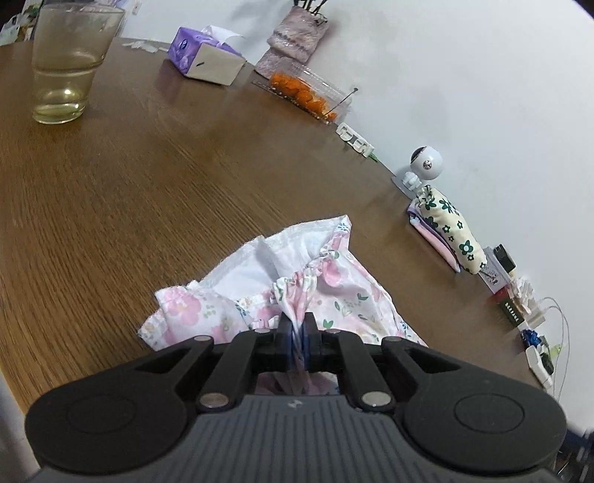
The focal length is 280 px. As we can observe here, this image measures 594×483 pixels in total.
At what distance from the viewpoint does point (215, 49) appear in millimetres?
347

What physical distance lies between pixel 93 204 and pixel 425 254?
448 millimetres

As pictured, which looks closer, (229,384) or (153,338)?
(229,384)

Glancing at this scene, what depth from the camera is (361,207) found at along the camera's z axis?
0.39 meters

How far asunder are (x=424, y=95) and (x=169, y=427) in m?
0.77

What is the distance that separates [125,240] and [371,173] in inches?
19.76

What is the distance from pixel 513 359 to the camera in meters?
0.42

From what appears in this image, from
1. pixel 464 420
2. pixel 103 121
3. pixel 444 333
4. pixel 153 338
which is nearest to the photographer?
pixel 464 420

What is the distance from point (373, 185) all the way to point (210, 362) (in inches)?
18.58

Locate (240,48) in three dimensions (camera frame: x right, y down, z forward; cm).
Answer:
(-18.6, -64.2, 70.6)

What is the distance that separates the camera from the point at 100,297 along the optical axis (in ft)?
0.38

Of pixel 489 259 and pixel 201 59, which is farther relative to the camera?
pixel 489 259

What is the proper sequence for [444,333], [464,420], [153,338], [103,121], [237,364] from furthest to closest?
[444,333], [103,121], [153,338], [237,364], [464,420]

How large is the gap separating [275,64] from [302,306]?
71.7 centimetres

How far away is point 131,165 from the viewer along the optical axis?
18.5 centimetres

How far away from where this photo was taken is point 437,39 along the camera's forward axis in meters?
0.49

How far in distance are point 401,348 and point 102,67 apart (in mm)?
464

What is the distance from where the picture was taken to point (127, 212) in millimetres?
158

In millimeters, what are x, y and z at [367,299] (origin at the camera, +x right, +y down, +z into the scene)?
(40, 29, 155)

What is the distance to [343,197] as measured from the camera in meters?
0.37

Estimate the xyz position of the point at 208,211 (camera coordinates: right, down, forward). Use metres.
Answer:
(-0.069, -0.029, 0.204)

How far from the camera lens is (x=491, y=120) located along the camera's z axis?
52.2 cm

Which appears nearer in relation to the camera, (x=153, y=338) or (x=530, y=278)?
(x=153, y=338)
